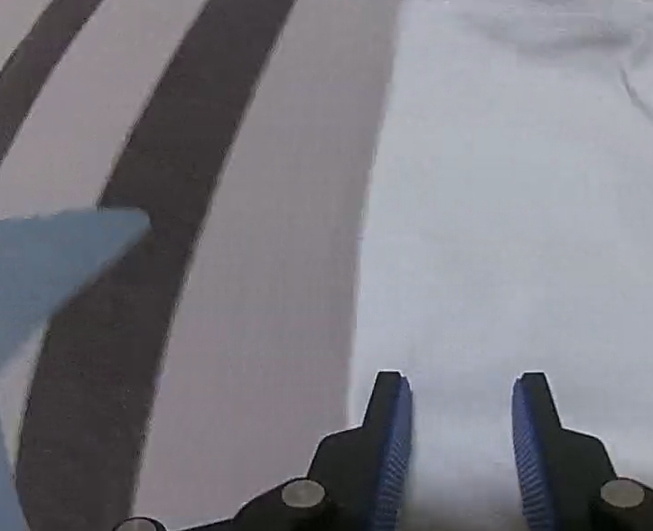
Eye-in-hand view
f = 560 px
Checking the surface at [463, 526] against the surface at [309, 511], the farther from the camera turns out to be the surface at [463, 526].
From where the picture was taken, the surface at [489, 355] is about 133 mm away.
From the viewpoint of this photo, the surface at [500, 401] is 126 mm away.
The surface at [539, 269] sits 141 mm from the camera.
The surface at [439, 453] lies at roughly 122 mm from the camera.
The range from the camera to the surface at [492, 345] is 134 mm.
